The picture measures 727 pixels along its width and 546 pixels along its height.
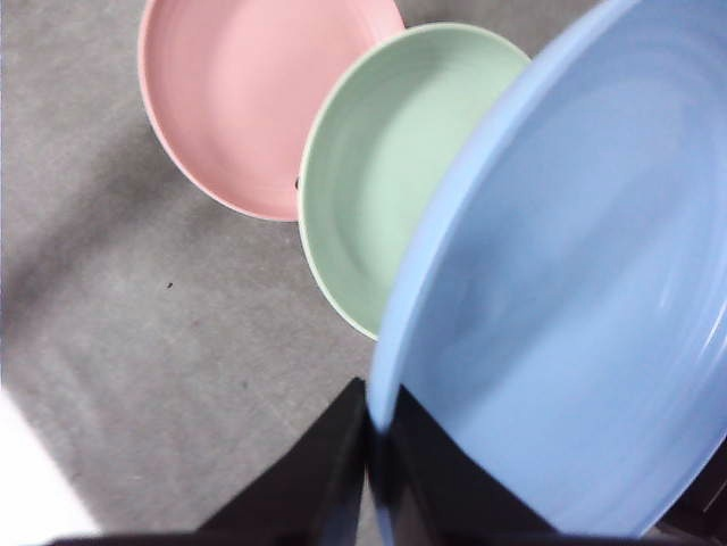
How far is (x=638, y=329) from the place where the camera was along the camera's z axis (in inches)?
7.67

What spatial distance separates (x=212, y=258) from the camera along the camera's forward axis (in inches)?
16.87

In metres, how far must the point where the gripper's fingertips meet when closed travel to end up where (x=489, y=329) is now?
0.052

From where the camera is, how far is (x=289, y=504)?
0.235 ft

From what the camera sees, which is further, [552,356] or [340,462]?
[552,356]

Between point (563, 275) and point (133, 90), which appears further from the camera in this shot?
point (133, 90)

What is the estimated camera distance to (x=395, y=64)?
287 millimetres

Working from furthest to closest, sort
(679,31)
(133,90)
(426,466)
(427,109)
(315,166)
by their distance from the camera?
(133,90)
(427,109)
(315,166)
(679,31)
(426,466)

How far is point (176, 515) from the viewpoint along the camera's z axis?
14.41 inches

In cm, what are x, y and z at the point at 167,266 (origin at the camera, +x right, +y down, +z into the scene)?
(-17.3, -0.4, 43.4)

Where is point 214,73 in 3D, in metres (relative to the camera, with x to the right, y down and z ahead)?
(-0.112, -0.141, 0.365)

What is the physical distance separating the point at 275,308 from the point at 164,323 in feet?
0.309

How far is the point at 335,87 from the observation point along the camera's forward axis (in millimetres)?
267

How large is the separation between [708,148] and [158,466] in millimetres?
388

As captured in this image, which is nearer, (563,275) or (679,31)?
(679,31)

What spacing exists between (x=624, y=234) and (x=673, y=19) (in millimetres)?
67

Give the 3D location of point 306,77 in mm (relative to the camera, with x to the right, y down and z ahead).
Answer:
(-49, -143, 381)

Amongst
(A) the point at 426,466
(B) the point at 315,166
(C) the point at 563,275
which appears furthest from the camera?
(B) the point at 315,166

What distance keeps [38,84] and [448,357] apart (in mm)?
562

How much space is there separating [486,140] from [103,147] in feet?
1.609

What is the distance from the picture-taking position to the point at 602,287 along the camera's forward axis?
7.00 inches

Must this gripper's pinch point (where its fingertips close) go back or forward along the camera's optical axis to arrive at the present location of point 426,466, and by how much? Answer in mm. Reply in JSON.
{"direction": "back", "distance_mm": 43}

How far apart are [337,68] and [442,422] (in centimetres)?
29.8

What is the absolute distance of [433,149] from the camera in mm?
330

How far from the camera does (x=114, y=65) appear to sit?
1.682ft

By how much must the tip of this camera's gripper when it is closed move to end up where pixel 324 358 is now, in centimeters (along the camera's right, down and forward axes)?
(-3.7, 3.6, 26.1)

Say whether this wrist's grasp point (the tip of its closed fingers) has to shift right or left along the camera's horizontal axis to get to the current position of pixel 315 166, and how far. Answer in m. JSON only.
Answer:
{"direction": "left", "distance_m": 0.033}
